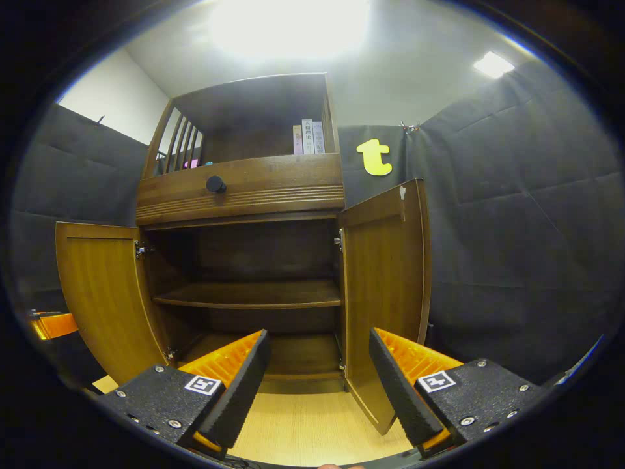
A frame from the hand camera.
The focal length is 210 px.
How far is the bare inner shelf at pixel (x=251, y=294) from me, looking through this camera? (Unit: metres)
0.535 m
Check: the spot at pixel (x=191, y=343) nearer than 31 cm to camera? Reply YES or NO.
NO
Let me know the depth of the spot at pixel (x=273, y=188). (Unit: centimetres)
43.7 cm
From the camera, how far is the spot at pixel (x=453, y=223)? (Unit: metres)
0.872 m
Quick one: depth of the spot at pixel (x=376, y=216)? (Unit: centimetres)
27.6 cm
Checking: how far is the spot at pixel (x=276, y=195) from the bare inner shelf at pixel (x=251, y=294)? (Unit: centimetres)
31.4 cm
